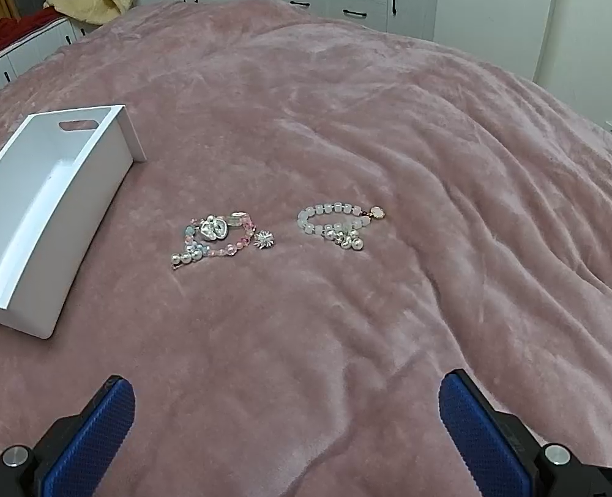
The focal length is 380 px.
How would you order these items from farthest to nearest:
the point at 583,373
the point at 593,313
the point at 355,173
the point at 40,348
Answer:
the point at 355,173 → the point at 40,348 → the point at 593,313 → the point at 583,373

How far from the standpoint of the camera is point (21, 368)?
0.31m

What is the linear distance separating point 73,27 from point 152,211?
1641 mm

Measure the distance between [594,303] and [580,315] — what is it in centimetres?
2.7

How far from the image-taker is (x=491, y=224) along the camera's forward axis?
0.38m

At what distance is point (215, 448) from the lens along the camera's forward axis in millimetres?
257

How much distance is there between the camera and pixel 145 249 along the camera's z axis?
1.295 feet

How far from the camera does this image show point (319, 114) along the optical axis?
0.54 metres

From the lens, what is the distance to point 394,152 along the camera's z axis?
1.513 ft

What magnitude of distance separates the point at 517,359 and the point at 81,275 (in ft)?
1.50

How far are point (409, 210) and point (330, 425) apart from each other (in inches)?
9.53

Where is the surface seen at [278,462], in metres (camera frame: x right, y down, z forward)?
(-0.020, 0.160, 0.248)

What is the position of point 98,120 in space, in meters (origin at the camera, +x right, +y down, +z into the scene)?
(-0.276, -0.177, 0.429)

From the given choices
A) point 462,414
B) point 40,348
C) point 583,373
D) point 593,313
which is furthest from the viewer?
point 40,348

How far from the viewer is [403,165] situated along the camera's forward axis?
0.44 metres

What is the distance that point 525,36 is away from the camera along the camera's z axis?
2.931 ft

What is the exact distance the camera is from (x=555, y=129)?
0.48 meters

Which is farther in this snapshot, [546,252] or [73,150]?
[73,150]

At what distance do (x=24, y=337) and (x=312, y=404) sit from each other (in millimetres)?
340

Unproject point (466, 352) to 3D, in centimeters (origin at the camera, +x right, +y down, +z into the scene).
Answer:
(13.6, 8.6, 28.9)

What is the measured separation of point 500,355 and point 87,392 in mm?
374

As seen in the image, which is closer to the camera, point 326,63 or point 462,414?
point 462,414

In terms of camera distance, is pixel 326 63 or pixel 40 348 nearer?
pixel 40 348
